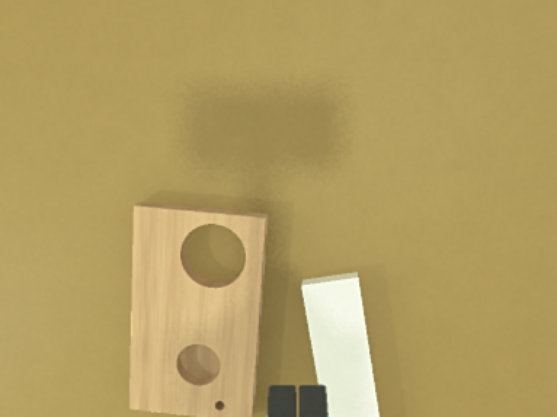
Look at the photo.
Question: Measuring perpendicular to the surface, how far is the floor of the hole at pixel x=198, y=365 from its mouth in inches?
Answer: 0.4

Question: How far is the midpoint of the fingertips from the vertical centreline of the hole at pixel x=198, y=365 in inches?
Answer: 4.0

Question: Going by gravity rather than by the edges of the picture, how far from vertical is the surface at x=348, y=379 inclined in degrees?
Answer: 90

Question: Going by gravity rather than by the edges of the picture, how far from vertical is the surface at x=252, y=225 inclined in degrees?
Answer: 90

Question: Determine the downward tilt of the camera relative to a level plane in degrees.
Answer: 79

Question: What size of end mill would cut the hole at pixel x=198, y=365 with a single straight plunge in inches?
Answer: 1.1

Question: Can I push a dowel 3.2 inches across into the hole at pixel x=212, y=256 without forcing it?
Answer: no

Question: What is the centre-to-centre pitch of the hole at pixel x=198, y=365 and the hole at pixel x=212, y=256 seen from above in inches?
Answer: 2.7

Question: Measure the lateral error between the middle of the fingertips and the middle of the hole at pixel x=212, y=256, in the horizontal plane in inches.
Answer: 2.4

